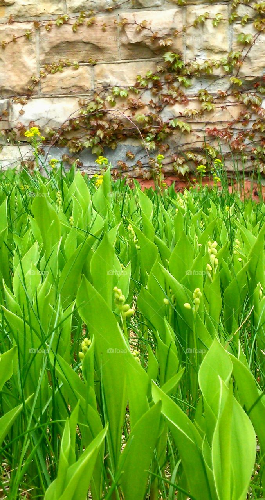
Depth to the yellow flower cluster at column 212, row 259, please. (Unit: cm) Around 104.4 cm.
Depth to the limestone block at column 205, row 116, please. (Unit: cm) Around 267.0 cm.
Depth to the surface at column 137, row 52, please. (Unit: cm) Around 267.9 cm.
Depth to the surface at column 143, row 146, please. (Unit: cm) Around 271.5 cm.
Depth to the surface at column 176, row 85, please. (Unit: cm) Around 268.2 cm.
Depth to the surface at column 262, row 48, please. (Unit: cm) Around 256.7 cm.
